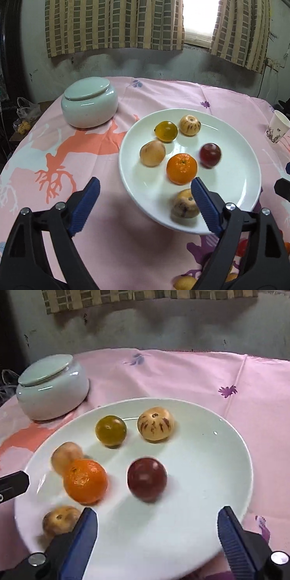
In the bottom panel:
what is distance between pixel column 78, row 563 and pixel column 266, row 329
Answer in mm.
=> 937 mm
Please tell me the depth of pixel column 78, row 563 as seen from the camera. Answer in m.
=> 0.083 m
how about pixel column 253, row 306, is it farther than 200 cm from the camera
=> no
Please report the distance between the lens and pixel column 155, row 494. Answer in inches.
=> 9.0 in
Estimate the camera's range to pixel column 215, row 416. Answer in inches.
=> 11.1 in
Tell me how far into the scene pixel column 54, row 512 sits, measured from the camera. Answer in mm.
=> 206 mm
